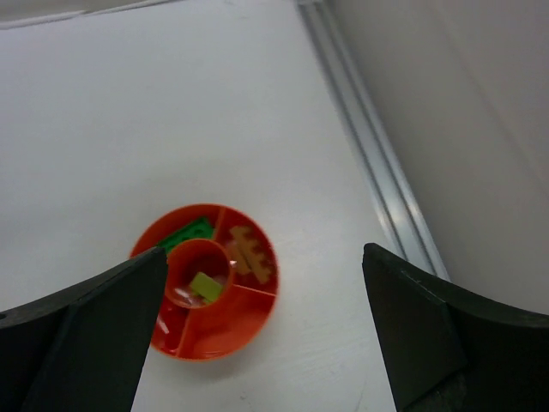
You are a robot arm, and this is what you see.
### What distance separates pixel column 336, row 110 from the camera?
It's roughly 505 millimetres from the lens.

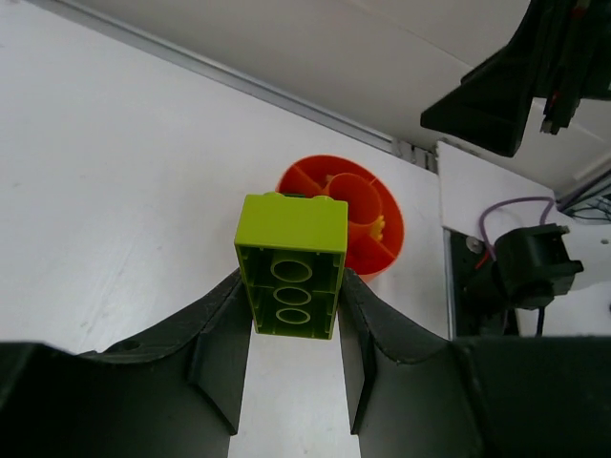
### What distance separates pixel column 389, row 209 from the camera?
It's roughly 439 millimetres from the lens.

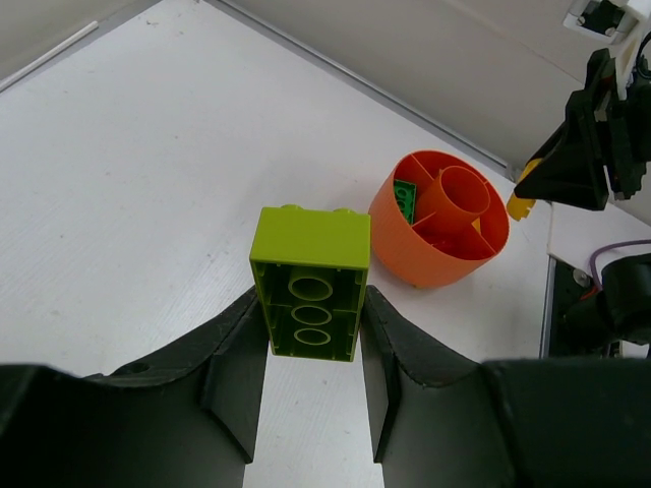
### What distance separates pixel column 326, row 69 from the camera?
It's roughly 656 millimetres from the lens.

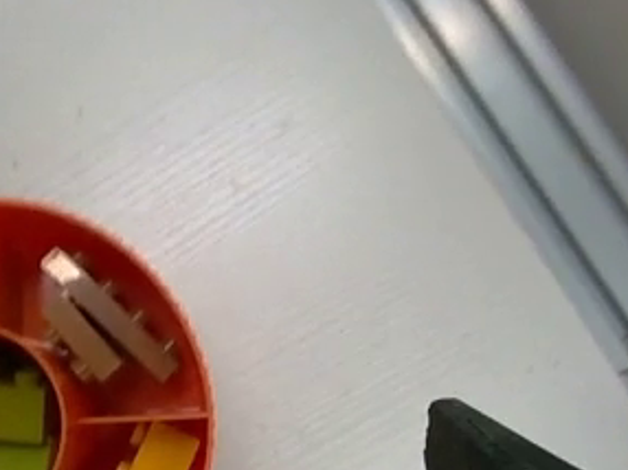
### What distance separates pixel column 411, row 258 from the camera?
It's roughly 390 millimetres from the lens.

